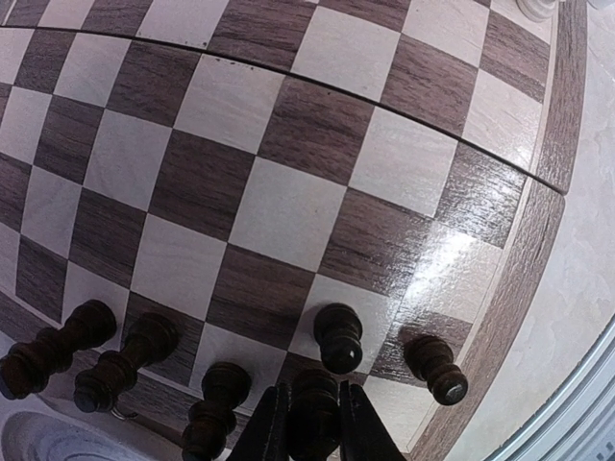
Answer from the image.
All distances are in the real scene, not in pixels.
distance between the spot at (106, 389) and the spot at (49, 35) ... 14.2 cm
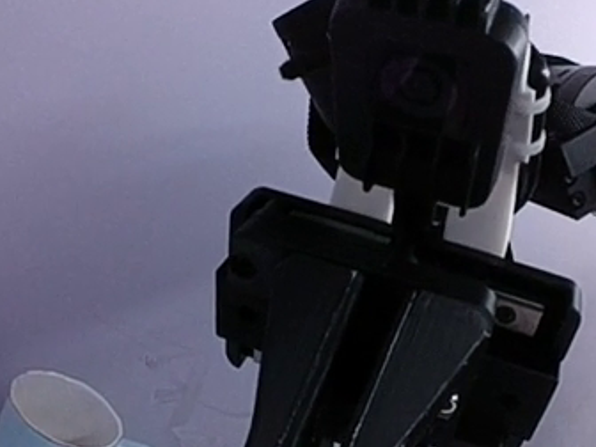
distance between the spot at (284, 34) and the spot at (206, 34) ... 31.8 cm
